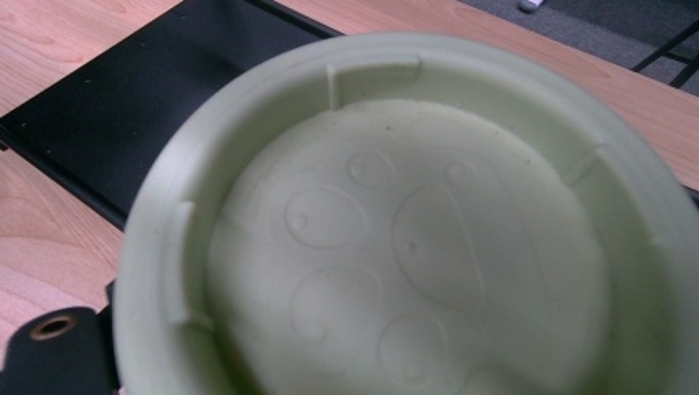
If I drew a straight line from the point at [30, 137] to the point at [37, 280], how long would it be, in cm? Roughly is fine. About 9 centimeters
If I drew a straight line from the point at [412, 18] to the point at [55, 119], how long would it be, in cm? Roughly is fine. About 28 centimeters
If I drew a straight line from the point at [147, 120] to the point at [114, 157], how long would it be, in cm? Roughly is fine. About 3 centimeters
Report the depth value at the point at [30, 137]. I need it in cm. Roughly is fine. About 21 centimeters
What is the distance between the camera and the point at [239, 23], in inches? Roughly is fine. About 11 inches
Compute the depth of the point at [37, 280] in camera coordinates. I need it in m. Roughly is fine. About 0.19 meters
